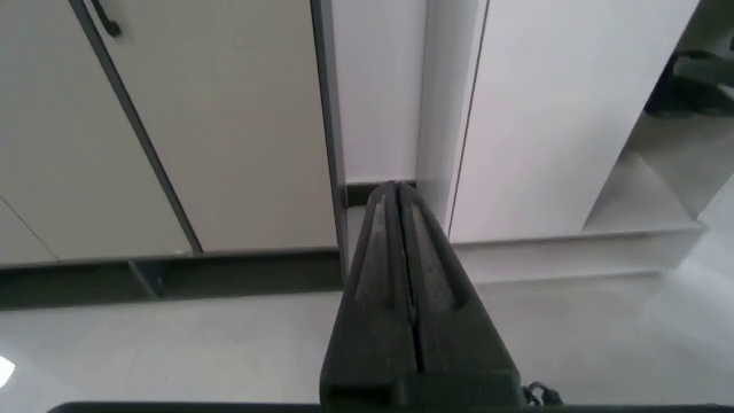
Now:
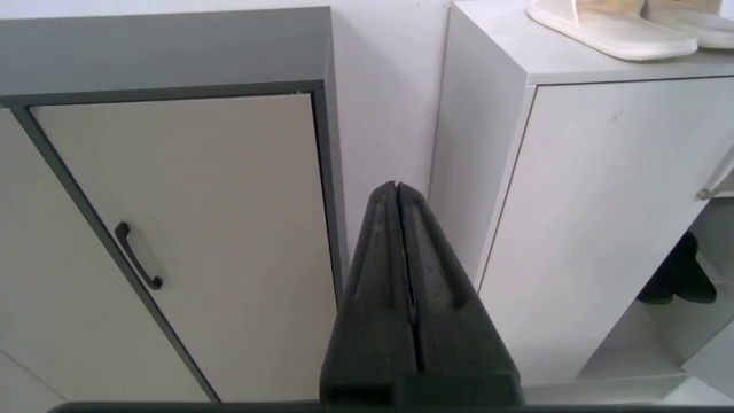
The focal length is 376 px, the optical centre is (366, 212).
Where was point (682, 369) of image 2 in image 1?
[699, 221]
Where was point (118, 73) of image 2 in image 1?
out of view
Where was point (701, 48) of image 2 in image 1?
out of view
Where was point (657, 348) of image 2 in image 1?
[672, 206]
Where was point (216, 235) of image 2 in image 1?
out of view
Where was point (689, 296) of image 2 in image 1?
[707, 110]
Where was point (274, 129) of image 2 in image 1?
out of view
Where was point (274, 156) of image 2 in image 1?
out of view
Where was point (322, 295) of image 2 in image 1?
[305, 67]
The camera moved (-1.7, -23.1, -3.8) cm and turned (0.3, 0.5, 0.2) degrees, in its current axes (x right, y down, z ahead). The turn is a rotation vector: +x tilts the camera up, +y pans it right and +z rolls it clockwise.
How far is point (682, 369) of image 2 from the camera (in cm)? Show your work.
In image 1: (699, 221)
Lens distortion: small
Without the rotation = (699, 221) rotated by (-0.3, -0.5, -0.2) degrees = (693, 222)
Shift in y = 222 − 369 = -147 px
Pixels from centre = 222 − 212 = 10 px
Depth = (focal length × move down − pixels from centre × move ahead) ÷ shift = (376 × (-23.1) − 10 × (-3.8)) ÷ (-147) = (-8685.6 − (-38)) ÷ (-147) = -8647.6 ÷ (-147) = 58.8 cm
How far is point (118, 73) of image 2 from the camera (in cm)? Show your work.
In image 1: out of view, so can't triangulate
Depth ≈ 28.2 cm
